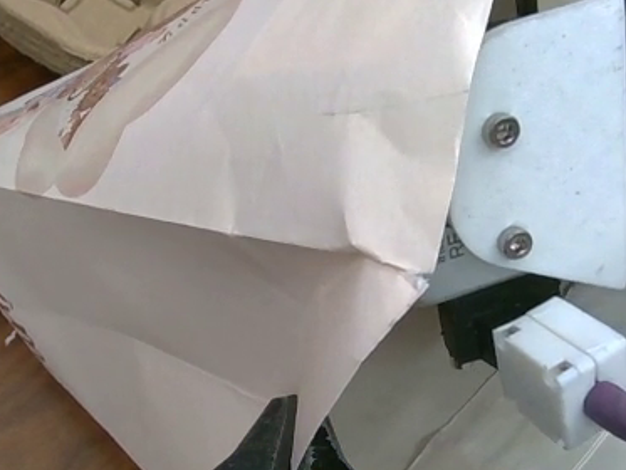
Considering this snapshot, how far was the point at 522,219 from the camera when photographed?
0.107 meters

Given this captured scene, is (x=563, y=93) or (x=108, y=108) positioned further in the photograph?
(x=108, y=108)

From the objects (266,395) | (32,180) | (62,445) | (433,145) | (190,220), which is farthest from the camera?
(62,445)

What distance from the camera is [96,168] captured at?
152 millimetres

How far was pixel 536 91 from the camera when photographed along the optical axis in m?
0.101

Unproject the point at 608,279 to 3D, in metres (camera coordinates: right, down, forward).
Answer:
(0.052, 0.008, 0.114)

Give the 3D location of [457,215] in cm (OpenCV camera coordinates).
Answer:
(2.3, -0.3, 10.6)

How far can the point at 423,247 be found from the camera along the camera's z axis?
98 mm

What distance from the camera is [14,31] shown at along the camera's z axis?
340mm

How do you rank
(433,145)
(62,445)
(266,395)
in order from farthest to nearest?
(62,445) > (266,395) > (433,145)

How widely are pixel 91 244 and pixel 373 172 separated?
0.097 m

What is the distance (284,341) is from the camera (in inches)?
5.21

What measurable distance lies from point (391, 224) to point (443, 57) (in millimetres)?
25

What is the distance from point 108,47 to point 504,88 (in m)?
0.329

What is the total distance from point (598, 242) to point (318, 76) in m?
0.055

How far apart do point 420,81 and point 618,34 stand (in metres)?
0.033

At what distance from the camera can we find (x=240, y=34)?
0.129 metres

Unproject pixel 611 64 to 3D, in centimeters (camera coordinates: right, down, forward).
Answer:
(4.6, -2.6, 10.2)

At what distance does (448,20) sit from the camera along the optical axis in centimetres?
9.7

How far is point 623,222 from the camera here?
10.9cm

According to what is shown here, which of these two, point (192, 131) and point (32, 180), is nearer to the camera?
point (192, 131)

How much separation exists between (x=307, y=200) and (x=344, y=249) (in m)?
0.010
